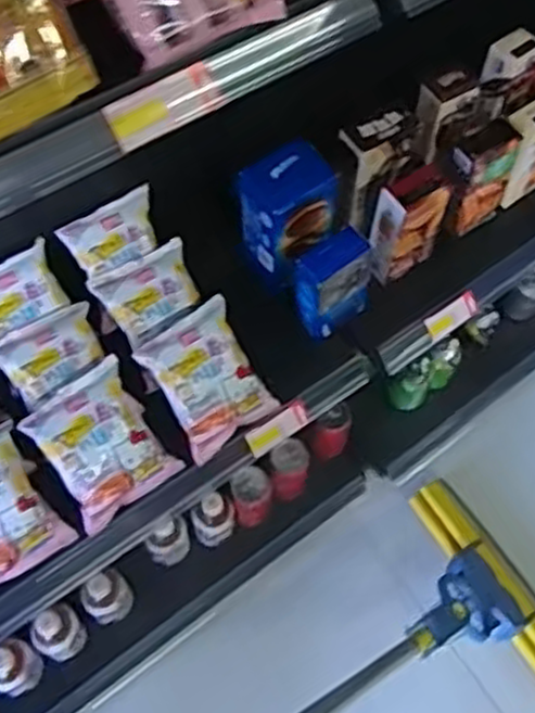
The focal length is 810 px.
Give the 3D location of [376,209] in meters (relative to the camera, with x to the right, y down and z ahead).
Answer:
(0.148, -0.201, 1.075)

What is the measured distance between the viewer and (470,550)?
4.449ft

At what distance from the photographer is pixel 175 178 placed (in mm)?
1093

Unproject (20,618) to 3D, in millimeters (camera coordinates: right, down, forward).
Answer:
(-290, 299, 1022)

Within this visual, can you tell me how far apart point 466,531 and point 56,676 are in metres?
0.668

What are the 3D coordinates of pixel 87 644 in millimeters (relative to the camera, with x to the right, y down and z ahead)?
(-262, 411, 1276)

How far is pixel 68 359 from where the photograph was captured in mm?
1054

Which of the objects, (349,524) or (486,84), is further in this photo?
(349,524)

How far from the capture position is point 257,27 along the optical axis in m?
0.618

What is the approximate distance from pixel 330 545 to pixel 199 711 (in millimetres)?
319

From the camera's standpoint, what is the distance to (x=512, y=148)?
1.081 meters

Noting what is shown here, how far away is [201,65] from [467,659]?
39.64 inches

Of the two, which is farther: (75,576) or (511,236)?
(511,236)

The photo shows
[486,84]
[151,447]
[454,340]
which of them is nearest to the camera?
[151,447]

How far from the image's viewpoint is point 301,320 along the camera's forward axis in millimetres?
1097

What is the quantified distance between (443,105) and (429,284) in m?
0.258

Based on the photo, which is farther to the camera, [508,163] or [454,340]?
[454,340]

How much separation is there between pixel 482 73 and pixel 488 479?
28.91 inches

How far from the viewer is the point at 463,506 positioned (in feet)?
4.739

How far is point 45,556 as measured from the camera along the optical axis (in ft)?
3.323

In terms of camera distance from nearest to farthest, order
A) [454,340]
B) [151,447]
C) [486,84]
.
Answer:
[151,447], [486,84], [454,340]

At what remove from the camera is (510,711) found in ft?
4.362

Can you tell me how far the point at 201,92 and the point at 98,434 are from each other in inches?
20.16
